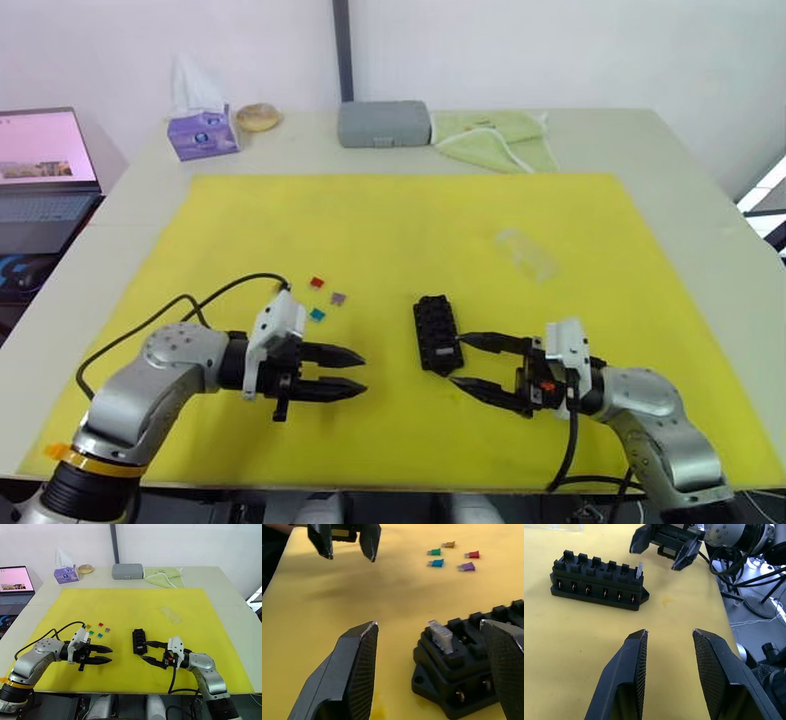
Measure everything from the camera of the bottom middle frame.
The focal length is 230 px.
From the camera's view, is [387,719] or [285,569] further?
[285,569]

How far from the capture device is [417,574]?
0.838 feet

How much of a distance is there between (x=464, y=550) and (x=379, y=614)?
0.571 feet

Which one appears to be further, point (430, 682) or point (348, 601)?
point (348, 601)

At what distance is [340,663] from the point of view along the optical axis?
6.9 centimetres

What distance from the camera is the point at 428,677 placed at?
0.134m

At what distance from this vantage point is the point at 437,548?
31.8 cm

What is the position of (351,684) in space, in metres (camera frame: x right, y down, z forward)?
(-0.011, 0.016, 0.063)

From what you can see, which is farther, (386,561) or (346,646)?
(386,561)

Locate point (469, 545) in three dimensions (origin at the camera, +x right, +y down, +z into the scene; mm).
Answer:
(108, -109, 317)

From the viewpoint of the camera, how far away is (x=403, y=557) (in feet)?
0.986

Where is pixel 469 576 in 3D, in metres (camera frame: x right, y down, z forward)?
(0.083, -0.050, 0.244)

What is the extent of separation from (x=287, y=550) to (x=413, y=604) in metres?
0.246

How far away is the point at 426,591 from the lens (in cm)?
22.4

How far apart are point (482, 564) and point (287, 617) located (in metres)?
0.216

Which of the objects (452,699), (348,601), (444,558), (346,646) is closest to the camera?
(346,646)

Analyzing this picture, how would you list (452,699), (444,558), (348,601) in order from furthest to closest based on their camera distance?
(444,558) → (348,601) → (452,699)

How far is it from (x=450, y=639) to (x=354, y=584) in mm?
151

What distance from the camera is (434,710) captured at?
0.418ft

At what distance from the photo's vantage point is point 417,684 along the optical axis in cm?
13.2

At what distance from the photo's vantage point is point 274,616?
211 millimetres

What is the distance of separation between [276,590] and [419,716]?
0.673ft

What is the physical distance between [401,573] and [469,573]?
0.076 m
